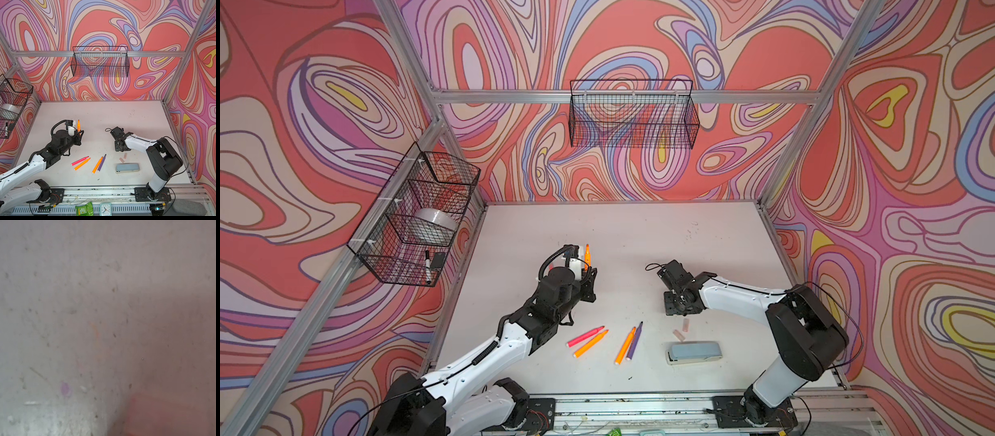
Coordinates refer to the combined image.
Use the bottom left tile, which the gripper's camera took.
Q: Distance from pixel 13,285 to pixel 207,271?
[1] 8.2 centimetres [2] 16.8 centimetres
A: [1]
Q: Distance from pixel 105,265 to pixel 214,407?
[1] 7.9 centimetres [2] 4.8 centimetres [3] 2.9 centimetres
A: [1]
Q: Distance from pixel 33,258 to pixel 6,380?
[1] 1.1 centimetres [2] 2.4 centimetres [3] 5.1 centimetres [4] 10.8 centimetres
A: [3]
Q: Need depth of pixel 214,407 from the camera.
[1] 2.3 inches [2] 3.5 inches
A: [2]
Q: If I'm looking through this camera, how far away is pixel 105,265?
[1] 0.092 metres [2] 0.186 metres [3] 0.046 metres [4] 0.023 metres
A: [1]
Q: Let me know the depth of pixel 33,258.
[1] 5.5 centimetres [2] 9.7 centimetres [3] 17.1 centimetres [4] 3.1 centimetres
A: [2]
